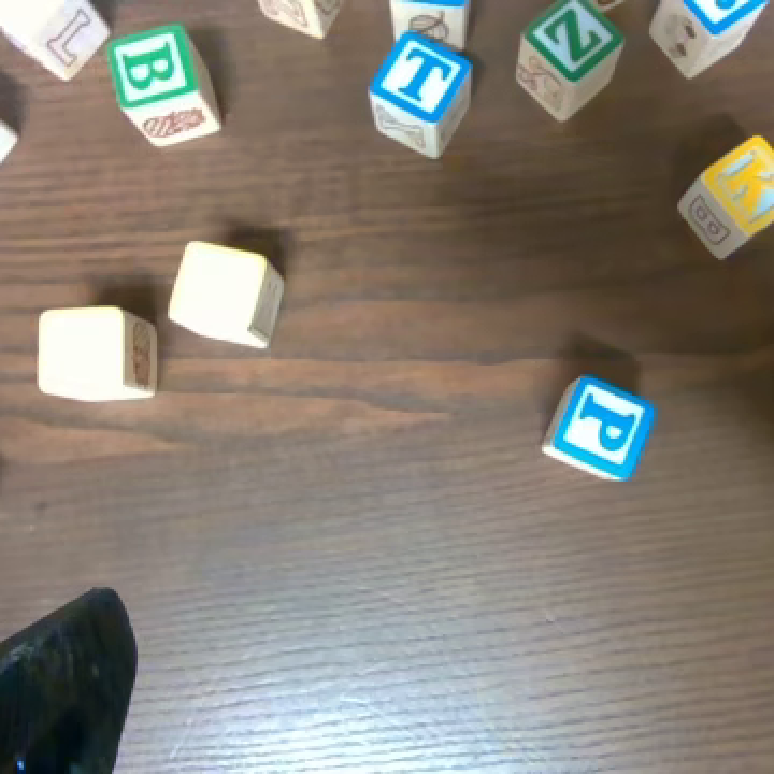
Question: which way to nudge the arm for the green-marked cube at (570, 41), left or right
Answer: right

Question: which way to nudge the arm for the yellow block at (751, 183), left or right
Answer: right

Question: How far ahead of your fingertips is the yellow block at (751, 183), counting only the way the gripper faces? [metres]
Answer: 0.201 metres

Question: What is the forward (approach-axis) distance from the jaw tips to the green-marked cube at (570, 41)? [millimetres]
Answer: 229 millimetres

